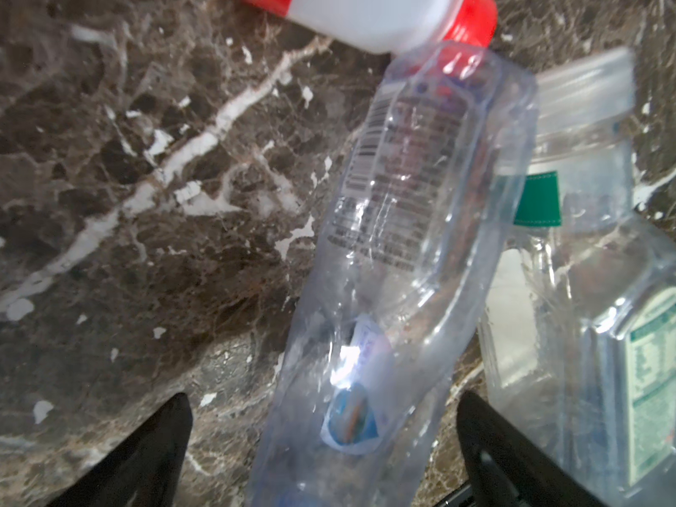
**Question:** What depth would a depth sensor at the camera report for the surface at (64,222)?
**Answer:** 8.6 cm

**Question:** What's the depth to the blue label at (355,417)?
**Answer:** 7.9 cm

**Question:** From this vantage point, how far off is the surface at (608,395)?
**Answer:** 10.5 cm

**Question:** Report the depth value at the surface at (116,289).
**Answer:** 9.5 cm

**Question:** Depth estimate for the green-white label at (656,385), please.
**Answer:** 10.8 cm

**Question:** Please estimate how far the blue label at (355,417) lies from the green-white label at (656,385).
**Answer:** 11.2 cm

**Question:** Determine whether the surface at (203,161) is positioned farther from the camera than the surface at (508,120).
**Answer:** yep

